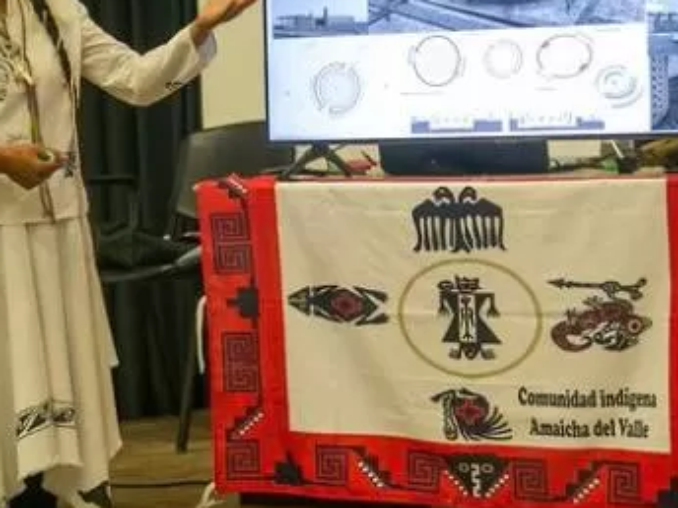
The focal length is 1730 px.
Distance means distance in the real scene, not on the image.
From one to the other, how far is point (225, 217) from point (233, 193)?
5 centimetres

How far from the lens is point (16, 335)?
2.88m

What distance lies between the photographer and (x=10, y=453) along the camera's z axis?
2922 mm

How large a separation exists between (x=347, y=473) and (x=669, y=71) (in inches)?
36.0

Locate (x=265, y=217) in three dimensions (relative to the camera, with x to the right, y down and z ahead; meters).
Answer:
(-0.14, -0.07, 3.17)

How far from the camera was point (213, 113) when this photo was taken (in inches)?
184

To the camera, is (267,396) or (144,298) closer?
(267,396)

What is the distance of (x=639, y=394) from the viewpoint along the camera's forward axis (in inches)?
114

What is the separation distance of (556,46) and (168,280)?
1305mm

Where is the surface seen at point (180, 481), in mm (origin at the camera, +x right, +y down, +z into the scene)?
(-334, 478, 3640)

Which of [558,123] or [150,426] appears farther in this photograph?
[150,426]

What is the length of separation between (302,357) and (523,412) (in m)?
0.43

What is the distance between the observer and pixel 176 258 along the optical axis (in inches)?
157

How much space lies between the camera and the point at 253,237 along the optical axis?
3181mm

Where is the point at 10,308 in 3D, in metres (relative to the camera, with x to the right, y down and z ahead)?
(-0.55, 0.09, 2.89)

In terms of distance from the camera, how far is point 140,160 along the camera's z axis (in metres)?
4.79

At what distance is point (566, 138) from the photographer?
3.08 m

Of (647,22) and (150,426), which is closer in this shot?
(647,22)

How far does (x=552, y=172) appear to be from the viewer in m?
3.26

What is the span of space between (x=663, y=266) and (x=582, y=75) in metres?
0.42

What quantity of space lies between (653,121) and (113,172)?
216 cm
